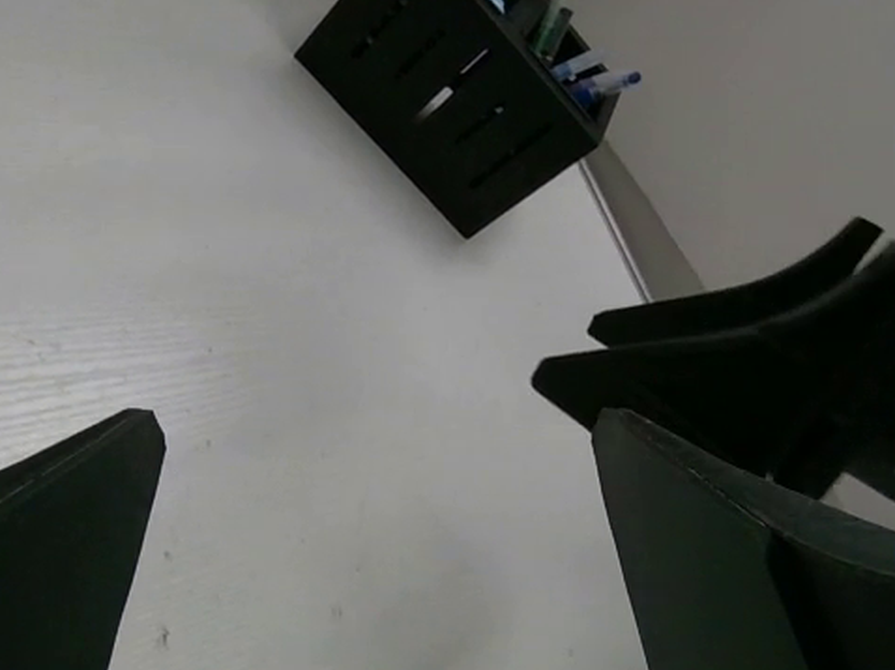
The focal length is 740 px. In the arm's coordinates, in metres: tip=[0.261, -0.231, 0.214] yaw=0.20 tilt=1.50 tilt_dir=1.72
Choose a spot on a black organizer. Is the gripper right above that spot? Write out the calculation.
Black organizer: pixel (412, 17)
Where the gripper would land: (59, 618)
Error right in the image ≈ 0.100 m
Error up in the image ≈ 0.376 m
Image right, in the arm's axes = (cos(yaw), sin(yaw)) = (cos(0.20), sin(0.20)) = (0.980, 0.199)
Image up, in the arm's axes = (-sin(yaw), cos(yaw)) = (-0.199, 0.980)
Move = error right * image right + error up * image up = 0.100 * (0.980, 0.199) + 0.376 * (-0.199, 0.980) = (0.023, 0.388) m
New position = tip + move = (0.261, -0.231) + (0.023, 0.388) = (0.284, 0.157) m
Distance to move = sqrt(0.023^2 + 0.388^2) = 0.389 m
Lined up (within 0.02 m)? 0.389 >= 0.02, so no
